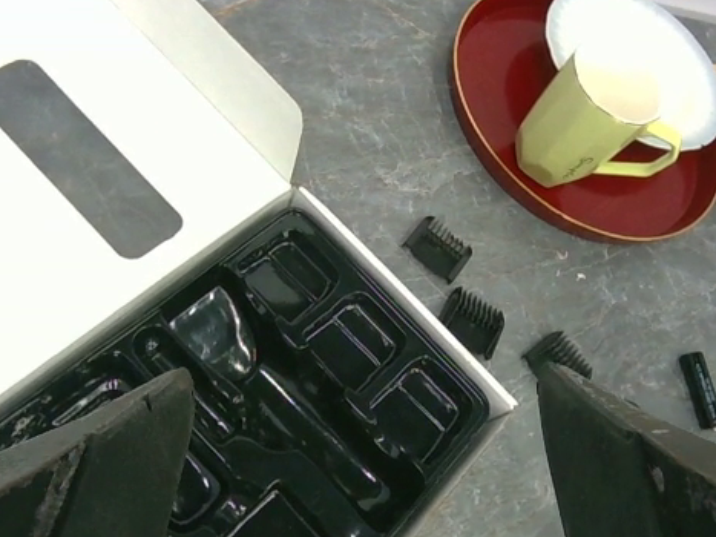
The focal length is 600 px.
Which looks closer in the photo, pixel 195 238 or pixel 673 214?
pixel 195 238

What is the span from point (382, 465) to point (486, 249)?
0.715 feet

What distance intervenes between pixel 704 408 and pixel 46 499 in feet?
1.75

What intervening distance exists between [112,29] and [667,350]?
50.5 centimetres

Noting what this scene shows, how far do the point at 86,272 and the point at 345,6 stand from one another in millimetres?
367

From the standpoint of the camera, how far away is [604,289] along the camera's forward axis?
20.70 inches

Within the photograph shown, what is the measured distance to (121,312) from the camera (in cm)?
34.3

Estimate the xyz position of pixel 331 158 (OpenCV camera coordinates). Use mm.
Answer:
(-21, -89, 498)

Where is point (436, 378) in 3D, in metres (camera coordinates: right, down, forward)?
(0.051, 0.071, 0.385)

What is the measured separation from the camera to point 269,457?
1.118 feet

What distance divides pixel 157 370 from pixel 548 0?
0.55m

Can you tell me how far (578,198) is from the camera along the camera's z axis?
0.55 metres

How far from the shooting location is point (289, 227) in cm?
40.0

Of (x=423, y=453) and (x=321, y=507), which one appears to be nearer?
(x=321, y=507)

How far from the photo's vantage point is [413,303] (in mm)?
394

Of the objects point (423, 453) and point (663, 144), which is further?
point (663, 144)

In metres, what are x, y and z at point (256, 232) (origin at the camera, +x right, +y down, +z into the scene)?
(-0.065, -0.023, 0.392)

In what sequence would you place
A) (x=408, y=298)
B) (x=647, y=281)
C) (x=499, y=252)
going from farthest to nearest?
(x=647, y=281), (x=499, y=252), (x=408, y=298)

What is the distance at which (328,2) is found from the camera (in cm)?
57.1

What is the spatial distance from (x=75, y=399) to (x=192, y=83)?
0.22 metres

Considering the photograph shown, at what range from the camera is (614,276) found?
1.754 feet

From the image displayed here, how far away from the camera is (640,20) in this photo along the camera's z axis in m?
0.64

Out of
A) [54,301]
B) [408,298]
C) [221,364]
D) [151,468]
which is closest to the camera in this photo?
[151,468]
